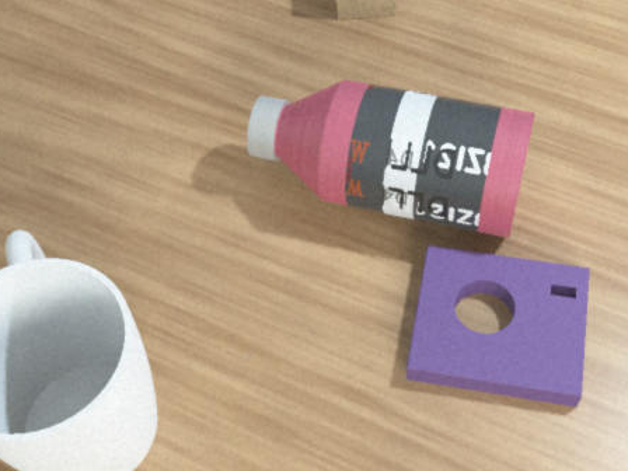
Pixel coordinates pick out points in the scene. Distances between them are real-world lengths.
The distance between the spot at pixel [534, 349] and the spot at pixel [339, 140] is 5.0 inches.
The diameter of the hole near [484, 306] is 1.1 inches.
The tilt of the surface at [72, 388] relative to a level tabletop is 0 deg.
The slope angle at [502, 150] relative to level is 19 deg.
